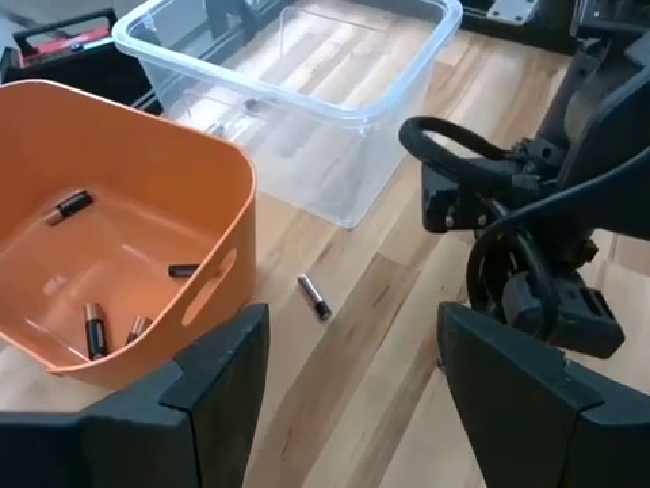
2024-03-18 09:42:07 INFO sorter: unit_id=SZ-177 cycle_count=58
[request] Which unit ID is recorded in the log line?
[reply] SZ-177
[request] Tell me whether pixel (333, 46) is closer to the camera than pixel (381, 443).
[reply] No.
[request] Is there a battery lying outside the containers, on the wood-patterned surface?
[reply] Yes, one battery is lying on the wood-patterned surface.
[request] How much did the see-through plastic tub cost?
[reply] Can't tell from the photo
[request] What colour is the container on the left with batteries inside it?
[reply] Orange
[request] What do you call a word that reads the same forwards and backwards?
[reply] A word that reads the same in both directions is called a palindrome.
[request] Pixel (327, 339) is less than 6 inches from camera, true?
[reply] No.
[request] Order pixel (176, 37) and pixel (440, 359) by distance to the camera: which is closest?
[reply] Pixel (440, 359).
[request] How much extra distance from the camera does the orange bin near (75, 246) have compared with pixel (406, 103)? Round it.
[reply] 2 inches.
